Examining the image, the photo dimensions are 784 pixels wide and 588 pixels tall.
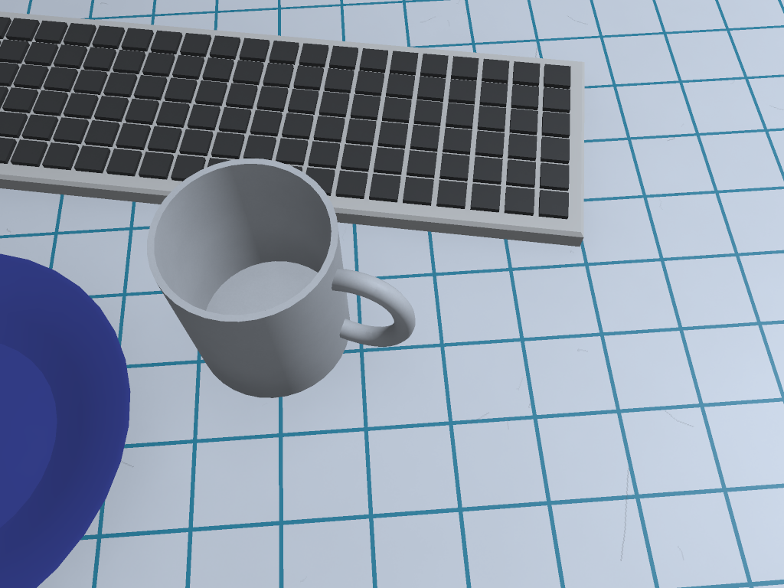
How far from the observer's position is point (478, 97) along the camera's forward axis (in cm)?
45.3

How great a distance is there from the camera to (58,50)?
0.472 metres

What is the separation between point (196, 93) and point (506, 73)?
7.51 inches

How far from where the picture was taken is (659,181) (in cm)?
44.1

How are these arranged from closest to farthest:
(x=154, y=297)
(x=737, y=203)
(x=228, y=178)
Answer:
(x=228, y=178), (x=154, y=297), (x=737, y=203)

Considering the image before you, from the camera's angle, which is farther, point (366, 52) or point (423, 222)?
point (366, 52)

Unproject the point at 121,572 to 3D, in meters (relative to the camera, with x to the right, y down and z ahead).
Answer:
(-0.125, 0.128, 0.343)

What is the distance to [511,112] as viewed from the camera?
0.444 metres

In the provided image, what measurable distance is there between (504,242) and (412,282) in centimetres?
5.9

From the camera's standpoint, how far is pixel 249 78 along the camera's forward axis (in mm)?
456

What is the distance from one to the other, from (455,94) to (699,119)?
15.3 cm

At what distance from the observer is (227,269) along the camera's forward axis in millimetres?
401

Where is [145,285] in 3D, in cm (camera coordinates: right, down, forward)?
(-13.6, -0.4, 41.0)

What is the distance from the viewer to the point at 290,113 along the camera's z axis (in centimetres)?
44.4

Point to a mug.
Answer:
(259, 264)

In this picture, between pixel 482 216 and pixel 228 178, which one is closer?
pixel 228 178

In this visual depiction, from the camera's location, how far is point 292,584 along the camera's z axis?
34.0 centimetres

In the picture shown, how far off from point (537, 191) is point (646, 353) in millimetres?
107
